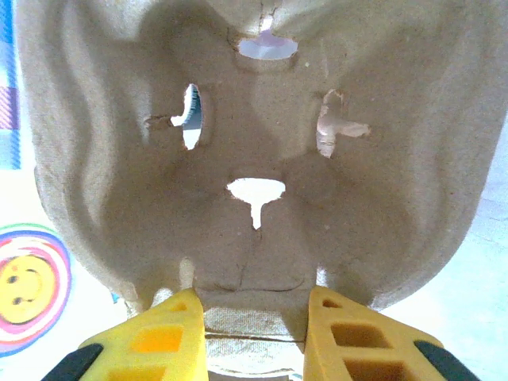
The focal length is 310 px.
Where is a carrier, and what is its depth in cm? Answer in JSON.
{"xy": [254, 127], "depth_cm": 11.6}
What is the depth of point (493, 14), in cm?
6.2
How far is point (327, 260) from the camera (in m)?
0.093
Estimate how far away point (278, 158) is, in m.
0.120
